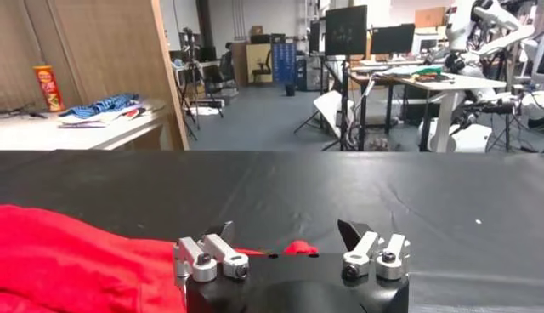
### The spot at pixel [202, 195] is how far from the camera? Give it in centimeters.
47.9 centimeters

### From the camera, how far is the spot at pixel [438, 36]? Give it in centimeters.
490.2 centimeters

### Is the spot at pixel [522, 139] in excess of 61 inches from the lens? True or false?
true

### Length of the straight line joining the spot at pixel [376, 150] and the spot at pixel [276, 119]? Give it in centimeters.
177.9 centimeters

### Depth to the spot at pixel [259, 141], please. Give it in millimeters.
3257 millimeters

